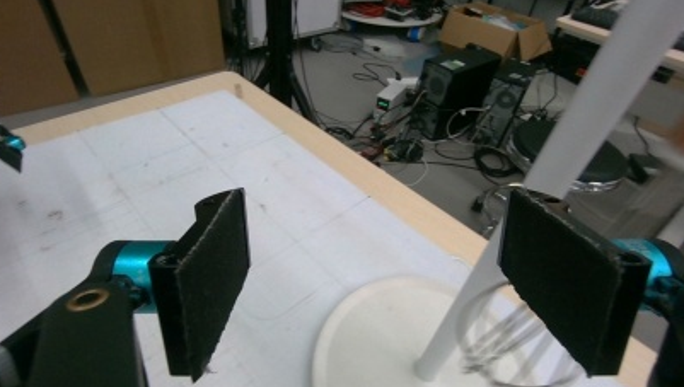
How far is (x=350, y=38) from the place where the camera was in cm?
277.9

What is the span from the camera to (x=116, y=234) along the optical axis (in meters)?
0.43

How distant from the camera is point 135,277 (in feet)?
0.24

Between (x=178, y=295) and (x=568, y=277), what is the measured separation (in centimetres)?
7.8

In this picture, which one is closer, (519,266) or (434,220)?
(519,266)

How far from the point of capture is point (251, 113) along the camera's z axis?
25.97 inches

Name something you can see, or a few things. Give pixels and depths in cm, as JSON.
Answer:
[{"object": "whisk", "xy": [510, 352], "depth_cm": 35.6}]

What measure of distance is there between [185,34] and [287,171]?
1.74 meters

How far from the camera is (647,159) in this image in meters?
1.85

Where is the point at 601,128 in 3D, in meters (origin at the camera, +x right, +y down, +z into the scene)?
(0.103, -0.026, 0.148)

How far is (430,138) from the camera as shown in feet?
6.04

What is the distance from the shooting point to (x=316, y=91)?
83.61 inches

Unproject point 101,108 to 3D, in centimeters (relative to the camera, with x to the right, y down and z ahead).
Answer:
(-43.7, -15.5, 66.4)

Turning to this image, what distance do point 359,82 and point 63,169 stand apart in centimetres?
192.1

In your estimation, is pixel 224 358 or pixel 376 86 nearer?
pixel 224 358

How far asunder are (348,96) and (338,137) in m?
0.45

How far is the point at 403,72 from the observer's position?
2.42m

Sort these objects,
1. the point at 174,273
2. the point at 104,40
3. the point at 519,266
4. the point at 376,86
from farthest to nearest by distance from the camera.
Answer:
the point at 376,86
the point at 104,40
the point at 519,266
the point at 174,273
